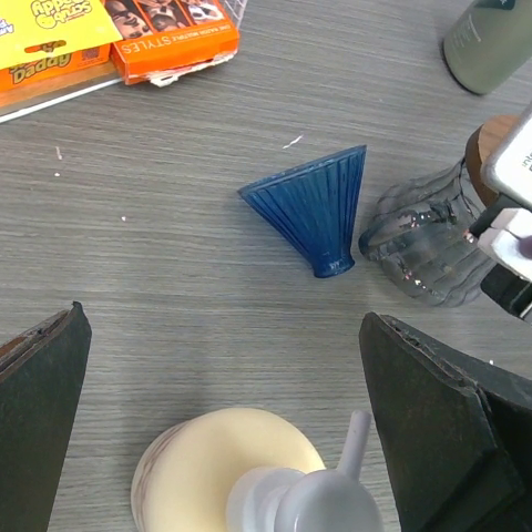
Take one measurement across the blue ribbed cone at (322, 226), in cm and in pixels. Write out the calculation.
Real size ≈ 8.2 cm
Endpoints: (300, 165), (339, 274)
Size in pixels = √((339 − 300)² + (274 − 165)²) = 116 px
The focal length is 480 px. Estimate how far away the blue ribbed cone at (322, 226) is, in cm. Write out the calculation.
Depth = focal length × real size ÷ size in pixels = 480 × 8.2 ÷ 116 = 33.9 cm
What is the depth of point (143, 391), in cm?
30.1
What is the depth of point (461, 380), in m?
0.090
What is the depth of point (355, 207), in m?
0.343
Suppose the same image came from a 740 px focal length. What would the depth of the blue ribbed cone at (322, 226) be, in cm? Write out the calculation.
Depth = focal length × real size ÷ size in pixels = 740 × 8.2 ÷ 116 = 52.3 cm
